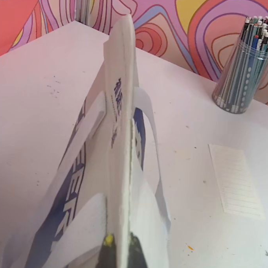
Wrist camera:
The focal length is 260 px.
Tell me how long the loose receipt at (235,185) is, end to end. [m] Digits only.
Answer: 0.130
